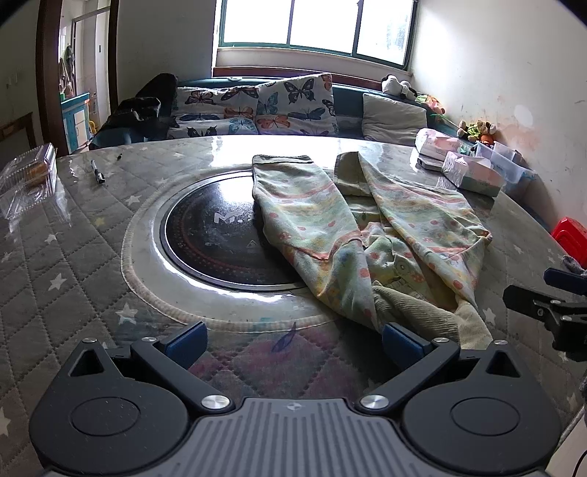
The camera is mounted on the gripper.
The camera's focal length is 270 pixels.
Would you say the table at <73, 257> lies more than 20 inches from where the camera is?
No
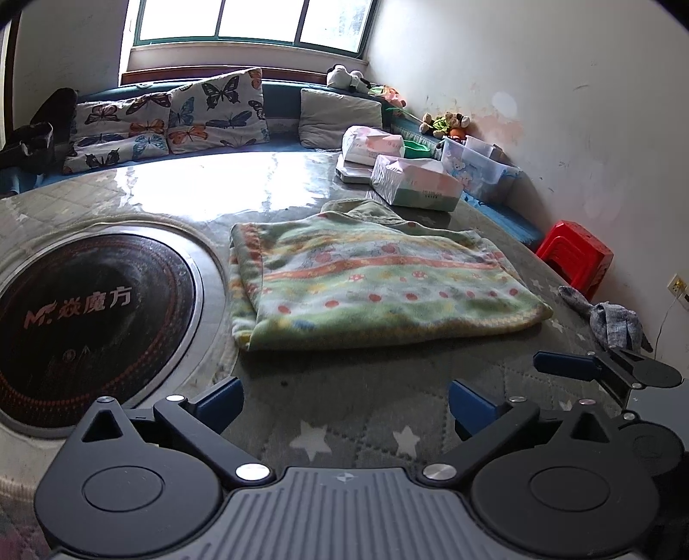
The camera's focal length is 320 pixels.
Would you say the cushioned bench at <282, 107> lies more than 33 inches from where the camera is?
Yes
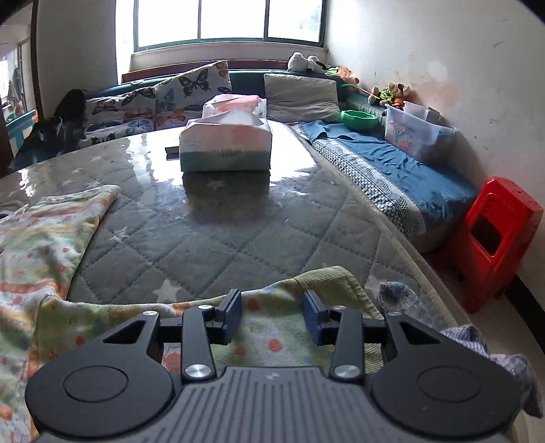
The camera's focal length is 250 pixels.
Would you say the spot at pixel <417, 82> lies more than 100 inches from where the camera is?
No
